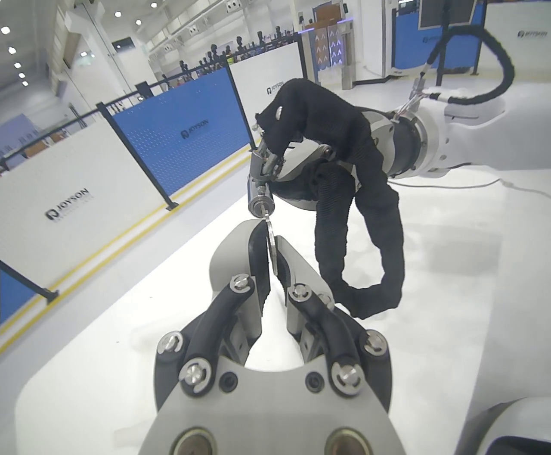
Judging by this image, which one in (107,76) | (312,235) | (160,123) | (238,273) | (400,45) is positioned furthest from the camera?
(107,76)

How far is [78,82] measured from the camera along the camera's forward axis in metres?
3.876

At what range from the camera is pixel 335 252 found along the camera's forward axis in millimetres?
150

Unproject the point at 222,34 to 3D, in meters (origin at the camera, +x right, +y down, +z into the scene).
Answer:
(-1.196, -4.832, 4.633)

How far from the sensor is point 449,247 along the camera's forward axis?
0.341m

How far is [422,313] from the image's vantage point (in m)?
0.281

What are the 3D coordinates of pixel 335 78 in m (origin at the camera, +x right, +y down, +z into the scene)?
(1.100, -2.782, 3.488)

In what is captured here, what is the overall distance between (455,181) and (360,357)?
22.28 inches

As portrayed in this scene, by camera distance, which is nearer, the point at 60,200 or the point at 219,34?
the point at 60,200

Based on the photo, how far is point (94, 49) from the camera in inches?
148.32

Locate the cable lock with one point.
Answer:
(327, 125)

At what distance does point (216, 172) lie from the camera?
8.820 feet

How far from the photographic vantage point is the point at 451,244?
1.126 ft

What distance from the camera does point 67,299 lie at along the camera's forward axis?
176.6 cm

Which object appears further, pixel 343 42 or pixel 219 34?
pixel 219 34

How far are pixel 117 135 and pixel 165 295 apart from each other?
2.185m

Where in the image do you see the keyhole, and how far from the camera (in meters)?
[259, 211], 0.150 meters

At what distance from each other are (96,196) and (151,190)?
0.515 meters

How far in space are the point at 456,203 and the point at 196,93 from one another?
8.741 feet
